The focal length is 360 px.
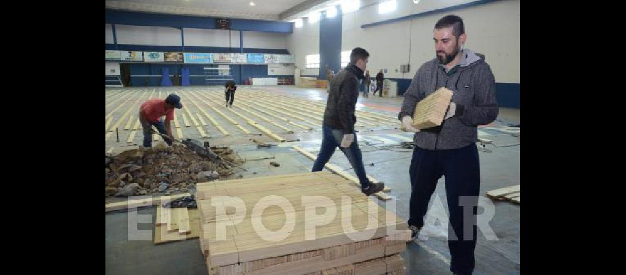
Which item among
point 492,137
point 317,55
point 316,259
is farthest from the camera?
point 317,55

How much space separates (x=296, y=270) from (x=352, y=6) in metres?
25.9

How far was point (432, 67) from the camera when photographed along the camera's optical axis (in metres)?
2.84

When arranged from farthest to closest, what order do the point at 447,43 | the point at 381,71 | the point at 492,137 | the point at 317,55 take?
the point at 317,55
the point at 381,71
the point at 492,137
the point at 447,43

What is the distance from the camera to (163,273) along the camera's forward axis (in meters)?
2.97

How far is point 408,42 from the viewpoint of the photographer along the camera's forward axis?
67.9ft

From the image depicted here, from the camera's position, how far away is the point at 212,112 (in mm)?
13781

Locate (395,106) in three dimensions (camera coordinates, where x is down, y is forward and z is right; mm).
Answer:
(-1401, 16359, 3707)

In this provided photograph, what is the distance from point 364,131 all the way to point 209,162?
493 centimetres

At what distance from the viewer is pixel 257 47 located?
3744 centimetres

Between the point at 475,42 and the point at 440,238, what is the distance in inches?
597

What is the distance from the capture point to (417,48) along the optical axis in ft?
65.9

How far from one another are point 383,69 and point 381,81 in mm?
1579

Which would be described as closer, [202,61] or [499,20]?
[499,20]

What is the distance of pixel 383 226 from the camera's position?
2324 mm

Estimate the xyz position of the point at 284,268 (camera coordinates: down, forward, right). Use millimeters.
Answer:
(760, 2104, -167)

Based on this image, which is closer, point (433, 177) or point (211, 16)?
point (433, 177)

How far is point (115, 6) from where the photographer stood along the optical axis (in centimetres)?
2931

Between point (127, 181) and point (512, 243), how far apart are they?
484 cm

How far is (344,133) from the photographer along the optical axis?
4293 mm

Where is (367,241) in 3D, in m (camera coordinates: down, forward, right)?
(0.66, 2.30, 0.34)

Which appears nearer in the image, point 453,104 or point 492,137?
point 453,104

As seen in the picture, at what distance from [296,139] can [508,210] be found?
5207mm
